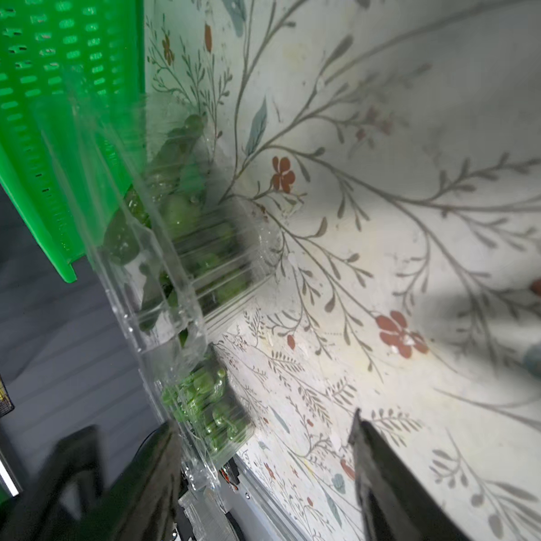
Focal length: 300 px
How far off is the green basket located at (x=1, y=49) from whoever took this picture in m? Number only. Answer: 0.14
what correction lines the end effector up with the green basket? horizontal and vertical
I need it in m. Answer: 0.13 left; 0.11 up
